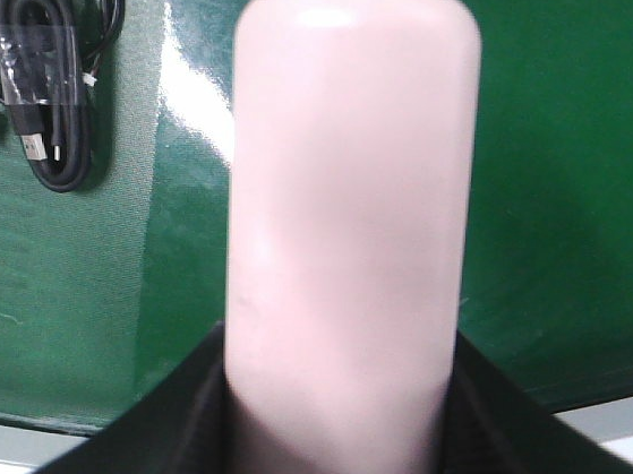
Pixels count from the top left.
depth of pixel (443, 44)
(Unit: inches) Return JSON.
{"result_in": 3.2}
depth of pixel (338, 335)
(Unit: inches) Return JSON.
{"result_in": 3.4}
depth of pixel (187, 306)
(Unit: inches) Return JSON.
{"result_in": 11.7}
